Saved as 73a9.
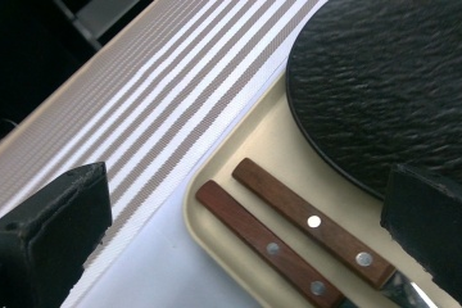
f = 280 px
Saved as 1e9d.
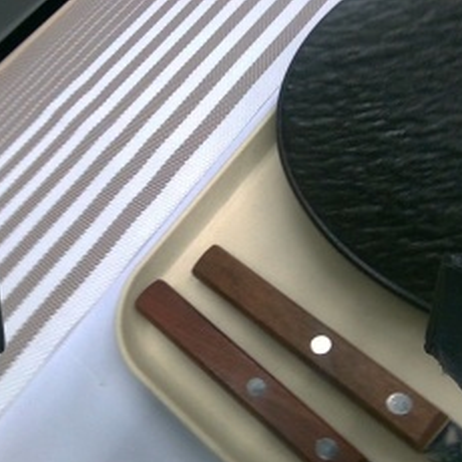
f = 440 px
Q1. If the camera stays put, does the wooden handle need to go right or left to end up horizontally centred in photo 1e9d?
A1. left

